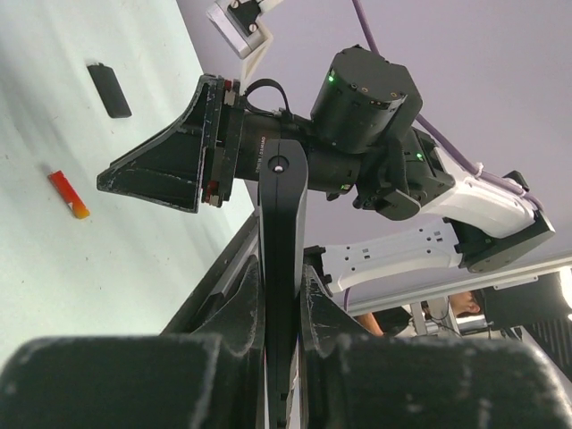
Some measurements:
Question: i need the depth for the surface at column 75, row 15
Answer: 369 mm.

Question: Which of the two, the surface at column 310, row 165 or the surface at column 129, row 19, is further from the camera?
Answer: The surface at column 129, row 19.

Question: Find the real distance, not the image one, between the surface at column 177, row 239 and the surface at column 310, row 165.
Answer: 239 mm.

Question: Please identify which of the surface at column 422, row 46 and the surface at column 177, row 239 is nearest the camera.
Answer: The surface at column 177, row 239.

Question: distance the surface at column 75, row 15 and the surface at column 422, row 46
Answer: 607 mm.

